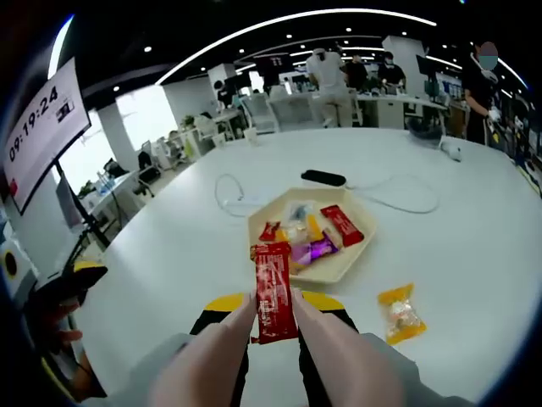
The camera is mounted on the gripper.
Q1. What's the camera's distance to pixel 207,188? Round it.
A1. I'd say 56 centimetres.

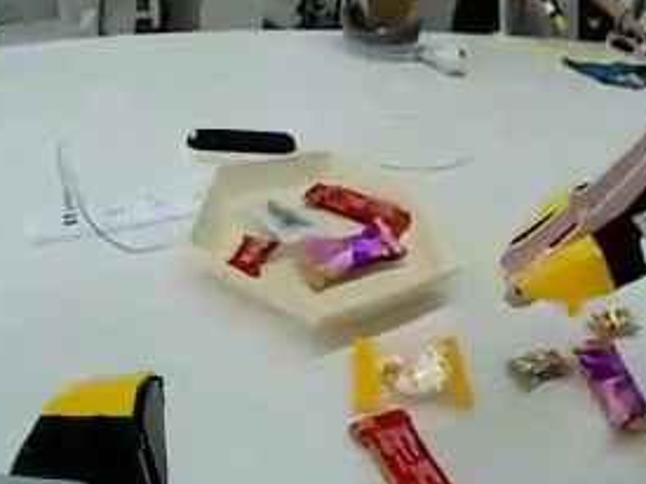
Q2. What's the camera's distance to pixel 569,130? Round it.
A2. I'd say 71 centimetres.

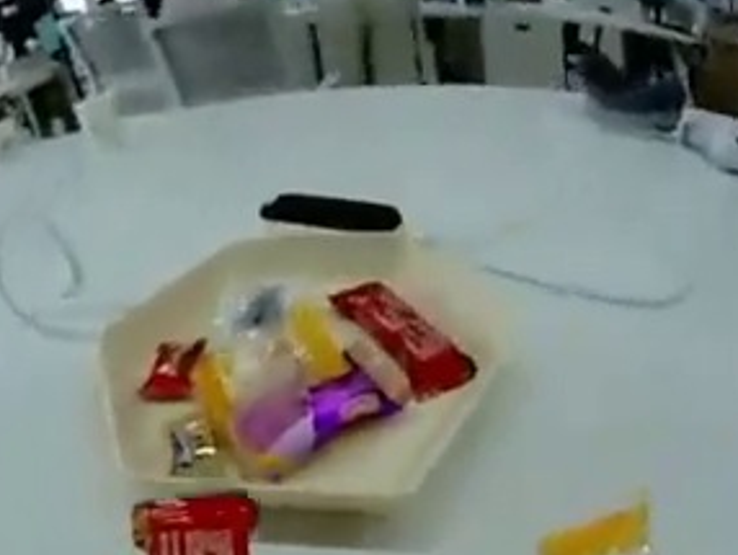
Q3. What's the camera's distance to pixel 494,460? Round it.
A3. I'd say 24 centimetres.

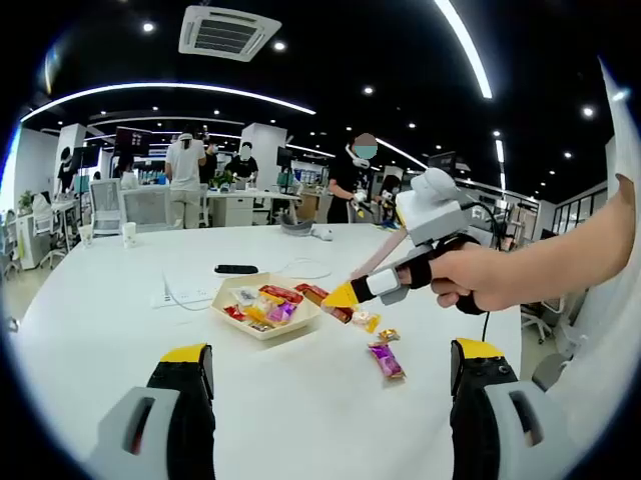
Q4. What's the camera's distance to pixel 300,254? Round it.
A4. I'd say 75 centimetres.

